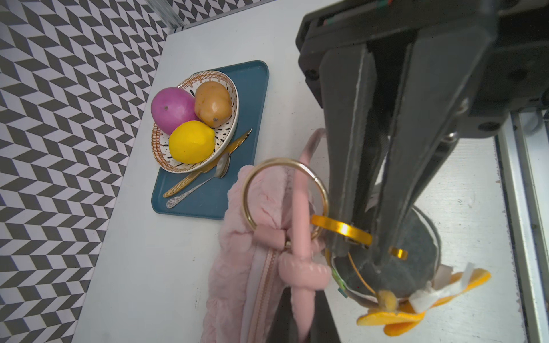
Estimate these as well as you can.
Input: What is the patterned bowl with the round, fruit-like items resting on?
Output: A blue tray
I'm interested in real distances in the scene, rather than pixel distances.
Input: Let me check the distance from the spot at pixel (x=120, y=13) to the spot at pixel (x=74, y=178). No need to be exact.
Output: 36 centimetres
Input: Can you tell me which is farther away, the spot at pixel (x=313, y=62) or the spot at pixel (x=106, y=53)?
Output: The spot at pixel (x=106, y=53)
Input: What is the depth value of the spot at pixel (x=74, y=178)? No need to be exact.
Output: 38 centimetres
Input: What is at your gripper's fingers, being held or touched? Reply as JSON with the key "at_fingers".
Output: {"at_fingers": "shiny gold band"}
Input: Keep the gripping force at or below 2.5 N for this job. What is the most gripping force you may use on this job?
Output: 2.5 N
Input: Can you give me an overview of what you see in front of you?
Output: I see a white surface beside a black, white and grey geometric pattern. A blue tray holds some cutlery and a patterned bowl with purple, brown and yellow fruit-like items. Closer to me are a fluffy pink item with a zipper and a gold ring, a dark round object, and some yellow-orange petal-like pieces near my black gripper.
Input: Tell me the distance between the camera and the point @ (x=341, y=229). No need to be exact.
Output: 7 centimetres
